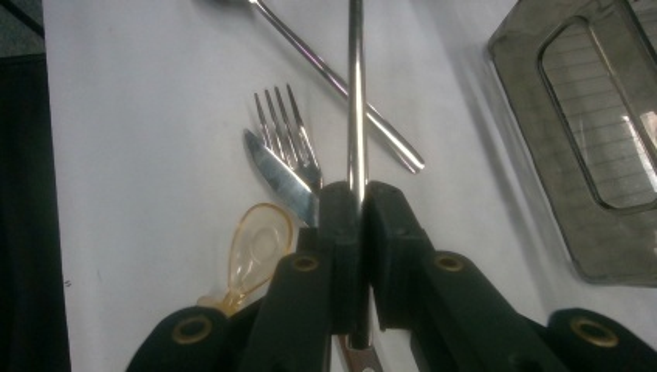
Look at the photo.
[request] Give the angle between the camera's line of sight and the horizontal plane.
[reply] 75°.
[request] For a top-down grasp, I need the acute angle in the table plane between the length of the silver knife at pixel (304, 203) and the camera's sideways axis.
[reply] 45°.
